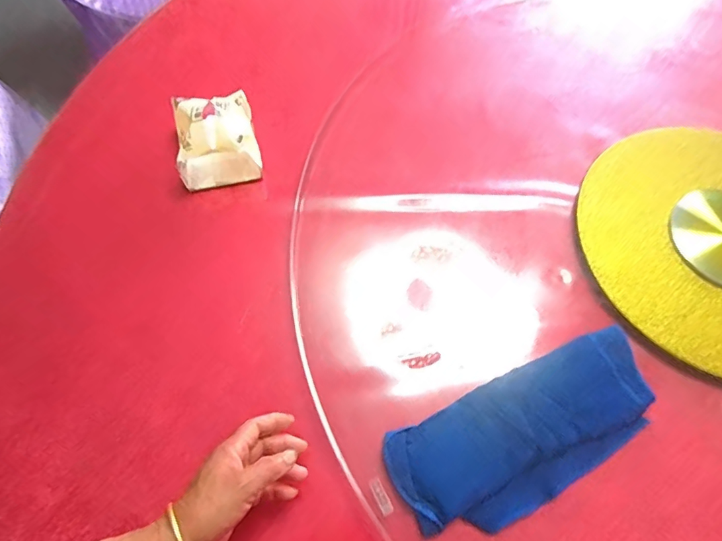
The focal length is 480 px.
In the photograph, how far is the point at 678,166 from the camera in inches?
25.19

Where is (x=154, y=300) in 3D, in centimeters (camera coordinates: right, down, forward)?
(-24.3, 3.5, 57.0)

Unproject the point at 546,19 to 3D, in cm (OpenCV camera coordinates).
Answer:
(31.2, -42.2, 80.3)

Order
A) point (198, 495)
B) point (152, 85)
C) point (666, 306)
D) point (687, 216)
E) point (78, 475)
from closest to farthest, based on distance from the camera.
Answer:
point (198, 495), point (78, 475), point (666, 306), point (687, 216), point (152, 85)

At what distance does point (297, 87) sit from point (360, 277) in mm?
321

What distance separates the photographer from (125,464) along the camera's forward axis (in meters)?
0.486

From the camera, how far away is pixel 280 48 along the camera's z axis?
755 mm

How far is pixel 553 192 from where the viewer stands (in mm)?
637

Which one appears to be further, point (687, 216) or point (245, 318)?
point (687, 216)

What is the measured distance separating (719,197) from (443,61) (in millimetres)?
429

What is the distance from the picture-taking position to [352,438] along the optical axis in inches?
19.48

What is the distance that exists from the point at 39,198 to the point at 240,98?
281mm

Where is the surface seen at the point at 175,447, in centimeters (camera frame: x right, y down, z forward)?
(-19.2, 18.3, 49.6)

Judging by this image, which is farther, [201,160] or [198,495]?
[201,160]

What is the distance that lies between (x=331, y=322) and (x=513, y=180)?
31.5cm

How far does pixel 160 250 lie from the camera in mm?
593

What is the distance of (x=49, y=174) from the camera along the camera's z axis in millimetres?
616

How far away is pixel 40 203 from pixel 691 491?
803 millimetres

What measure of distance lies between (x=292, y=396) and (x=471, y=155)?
0.399 m

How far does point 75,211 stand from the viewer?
0.598m

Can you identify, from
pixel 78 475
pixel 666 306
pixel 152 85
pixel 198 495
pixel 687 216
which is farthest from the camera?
pixel 152 85

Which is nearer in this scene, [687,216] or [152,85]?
[687,216]

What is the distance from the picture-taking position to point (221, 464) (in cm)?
39.1
